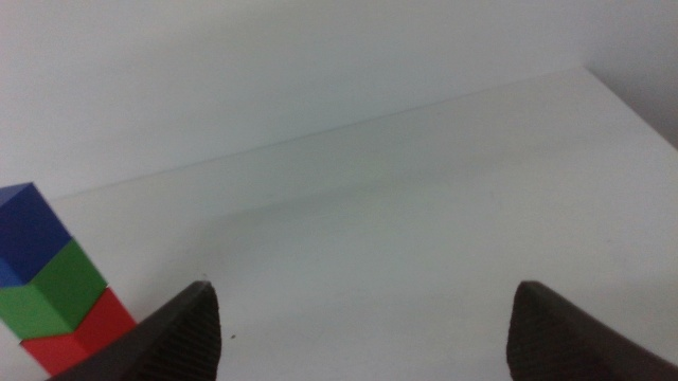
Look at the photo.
How far away along the pointing direction is the blue cube at (34, 234) from the gripper fingertips? Answer in a sentence.
Along the tool axis, the blue cube at (34, 234) sits beyond the tool tip by 7.6 in.
Side offset from my fingertips to the blue cube at (34, 234)? Answer in a sentence.
Taken left-right from the claw, the blue cube at (34, 234) is located 8.4 in to the left.
how far left-right is the green cube at (46, 306) relative to the hand
Answer in a sentence.
The lateral shift required before the jaws line up with the green cube at (46, 306) is 8.1 in to the left.
how far forward along the approach axis is the green cube at (46, 306) relative to the finger tips
Answer in a sentence.
Counting only the direction the gripper points, the green cube at (46, 306) is ahead of the jaw tips by 7.1 in.
